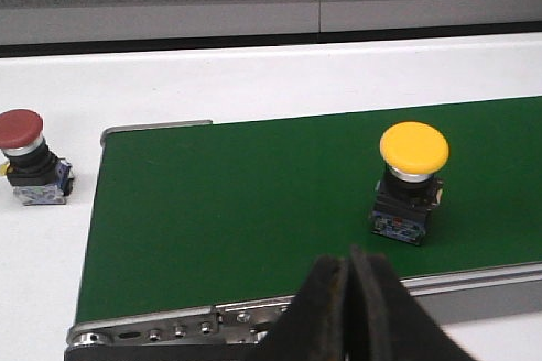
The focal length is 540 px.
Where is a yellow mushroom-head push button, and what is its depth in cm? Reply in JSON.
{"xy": [414, 150], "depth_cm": 29.5}
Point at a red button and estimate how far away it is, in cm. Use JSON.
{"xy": [15, 128], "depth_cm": 38.5}
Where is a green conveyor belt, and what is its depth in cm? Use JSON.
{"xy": [214, 214], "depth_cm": 35.3}
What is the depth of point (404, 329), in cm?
8.3
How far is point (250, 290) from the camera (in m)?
0.318
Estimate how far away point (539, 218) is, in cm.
35.9
